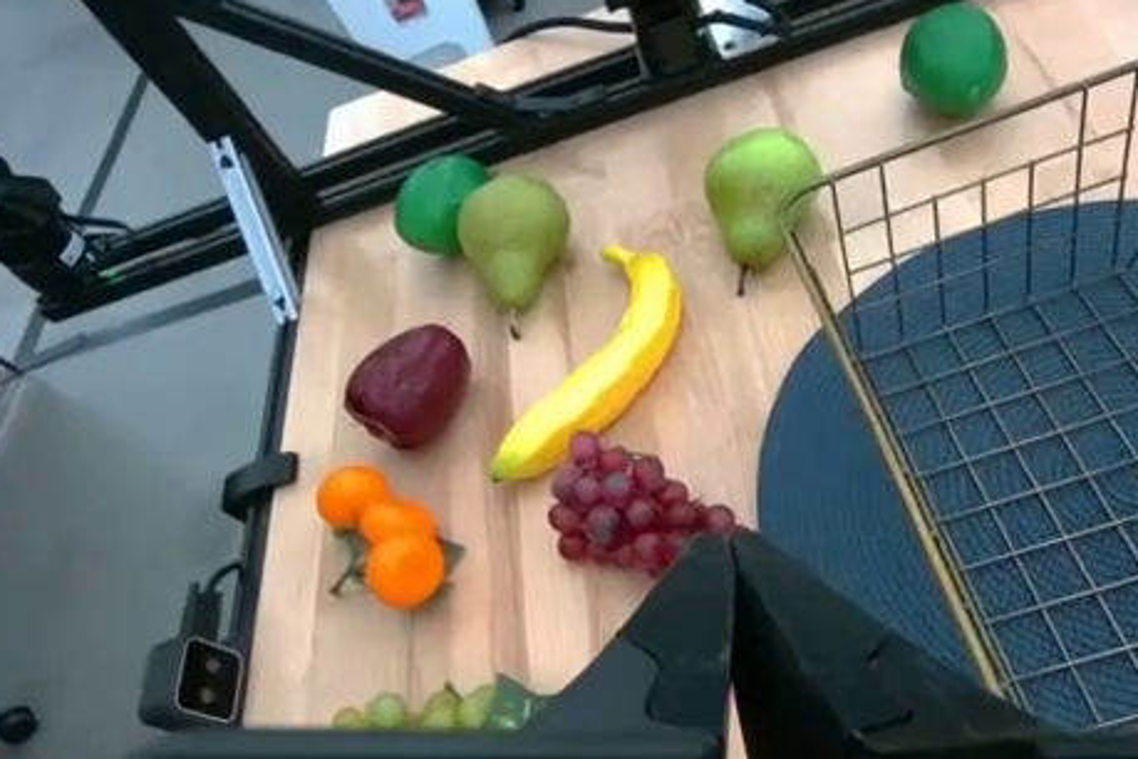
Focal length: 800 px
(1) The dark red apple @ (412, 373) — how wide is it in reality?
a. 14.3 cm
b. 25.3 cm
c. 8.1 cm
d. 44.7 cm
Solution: c.
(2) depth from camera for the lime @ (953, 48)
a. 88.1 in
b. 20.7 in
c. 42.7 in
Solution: b.
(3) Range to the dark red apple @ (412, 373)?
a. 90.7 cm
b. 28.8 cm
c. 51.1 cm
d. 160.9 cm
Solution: c.
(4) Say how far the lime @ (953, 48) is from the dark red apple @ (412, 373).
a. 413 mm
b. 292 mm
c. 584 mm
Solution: a.
